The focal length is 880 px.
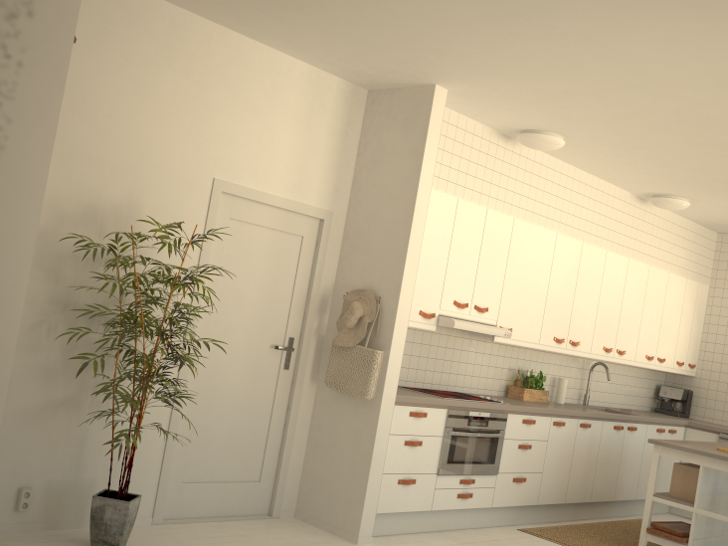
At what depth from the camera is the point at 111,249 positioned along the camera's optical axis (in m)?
4.41

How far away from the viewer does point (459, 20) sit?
14.3 ft

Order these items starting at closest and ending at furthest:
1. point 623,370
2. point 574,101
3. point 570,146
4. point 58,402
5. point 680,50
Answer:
1. point 680,50
2. point 58,402
3. point 574,101
4. point 570,146
5. point 623,370

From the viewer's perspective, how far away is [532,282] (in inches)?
273

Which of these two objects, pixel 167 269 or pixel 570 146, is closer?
pixel 167 269

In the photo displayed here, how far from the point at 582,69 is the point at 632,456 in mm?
4314

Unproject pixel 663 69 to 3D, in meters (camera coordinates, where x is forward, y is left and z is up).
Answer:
(4.53, -1.55, 1.05)

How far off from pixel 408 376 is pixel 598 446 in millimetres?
2018

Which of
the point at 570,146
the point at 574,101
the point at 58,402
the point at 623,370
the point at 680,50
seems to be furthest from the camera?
the point at 623,370

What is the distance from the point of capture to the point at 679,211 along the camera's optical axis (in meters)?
8.36

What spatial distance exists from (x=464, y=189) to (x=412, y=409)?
1631 millimetres

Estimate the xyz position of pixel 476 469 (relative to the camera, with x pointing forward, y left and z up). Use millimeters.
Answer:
(6232, -803, -1400)

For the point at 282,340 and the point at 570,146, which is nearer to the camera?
the point at 282,340

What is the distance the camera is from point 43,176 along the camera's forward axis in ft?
8.81

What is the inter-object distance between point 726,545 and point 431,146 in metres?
3.77

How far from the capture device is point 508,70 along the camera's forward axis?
5003 millimetres

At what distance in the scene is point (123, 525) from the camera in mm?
4431

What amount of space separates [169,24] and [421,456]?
310 centimetres

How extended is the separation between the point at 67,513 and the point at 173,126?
217 centimetres

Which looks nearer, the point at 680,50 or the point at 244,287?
the point at 680,50

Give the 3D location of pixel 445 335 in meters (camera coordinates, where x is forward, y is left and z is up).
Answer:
(6.76, -0.62, -0.48)

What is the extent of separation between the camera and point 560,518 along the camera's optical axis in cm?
719

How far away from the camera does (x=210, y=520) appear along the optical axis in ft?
17.5
